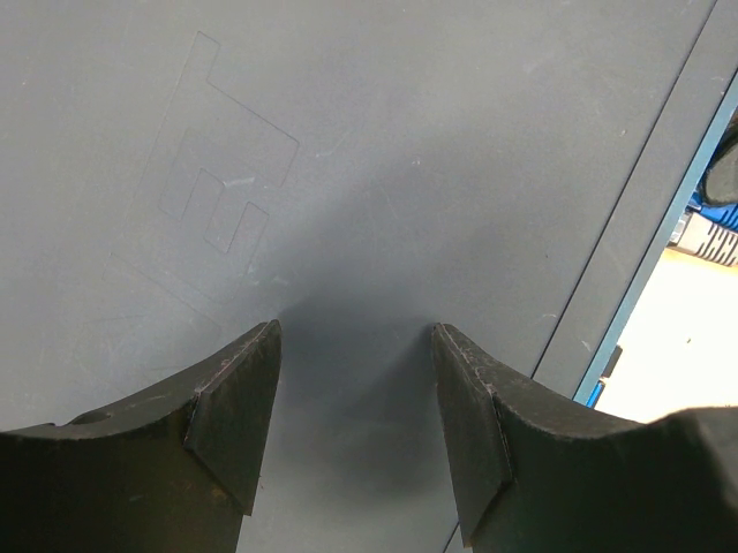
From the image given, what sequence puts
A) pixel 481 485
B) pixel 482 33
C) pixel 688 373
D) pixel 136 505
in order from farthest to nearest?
pixel 688 373
pixel 482 33
pixel 481 485
pixel 136 505

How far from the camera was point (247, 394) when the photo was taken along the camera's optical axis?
113mm

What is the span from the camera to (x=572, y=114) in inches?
5.71

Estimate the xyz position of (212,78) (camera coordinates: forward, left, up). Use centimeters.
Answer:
(15.3, 5.4, 7.0)

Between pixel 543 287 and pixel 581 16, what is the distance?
8.8 cm

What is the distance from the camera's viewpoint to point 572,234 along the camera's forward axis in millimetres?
148

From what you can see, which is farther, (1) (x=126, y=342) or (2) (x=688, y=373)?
(2) (x=688, y=373)

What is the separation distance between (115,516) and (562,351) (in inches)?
5.26

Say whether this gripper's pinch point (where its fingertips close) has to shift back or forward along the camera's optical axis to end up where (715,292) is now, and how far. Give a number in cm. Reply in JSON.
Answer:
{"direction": "forward", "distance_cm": 3.6}

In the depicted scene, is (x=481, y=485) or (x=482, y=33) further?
(x=482, y=33)

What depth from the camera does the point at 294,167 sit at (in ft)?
0.502

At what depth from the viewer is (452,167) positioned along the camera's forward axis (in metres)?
0.149

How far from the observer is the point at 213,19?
0.151 meters

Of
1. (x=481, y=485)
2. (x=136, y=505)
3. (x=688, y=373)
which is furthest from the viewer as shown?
(x=688, y=373)

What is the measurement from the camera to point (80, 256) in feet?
0.528

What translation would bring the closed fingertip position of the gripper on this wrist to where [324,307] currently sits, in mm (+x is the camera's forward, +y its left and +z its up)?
(6, 11, 8)

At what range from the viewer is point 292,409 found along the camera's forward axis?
159mm

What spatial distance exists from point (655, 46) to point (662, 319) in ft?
0.348

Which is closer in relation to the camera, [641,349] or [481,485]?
[481,485]

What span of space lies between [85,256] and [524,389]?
0.155 metres

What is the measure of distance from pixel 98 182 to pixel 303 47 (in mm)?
86

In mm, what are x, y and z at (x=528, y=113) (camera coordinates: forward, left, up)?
(146, -51, 55)

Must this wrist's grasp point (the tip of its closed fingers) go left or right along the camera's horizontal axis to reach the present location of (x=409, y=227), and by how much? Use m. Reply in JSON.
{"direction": "right", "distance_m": 0.018}

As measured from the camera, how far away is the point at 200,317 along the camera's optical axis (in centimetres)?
15.9

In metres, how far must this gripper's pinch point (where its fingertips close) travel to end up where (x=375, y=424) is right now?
0.035

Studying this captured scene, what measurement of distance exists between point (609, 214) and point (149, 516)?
0.148 m

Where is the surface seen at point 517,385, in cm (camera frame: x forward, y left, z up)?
(9.0, -2.9, -2.0)
